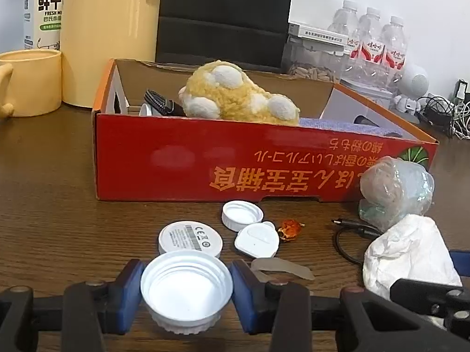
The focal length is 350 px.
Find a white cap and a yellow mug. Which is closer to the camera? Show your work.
White cap: at (186, 286), depth ≈ 14.2 cm
Yellow mug: at (23, 87), depth ≈ 39.2 cm
Compare the depths: 14.2 < 39.2
Closer to the camera: white cap
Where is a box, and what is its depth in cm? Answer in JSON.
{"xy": [144, 158], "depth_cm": 24.7}
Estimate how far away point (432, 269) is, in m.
0.198
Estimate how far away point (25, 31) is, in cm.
49.7
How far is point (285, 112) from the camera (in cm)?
26.5
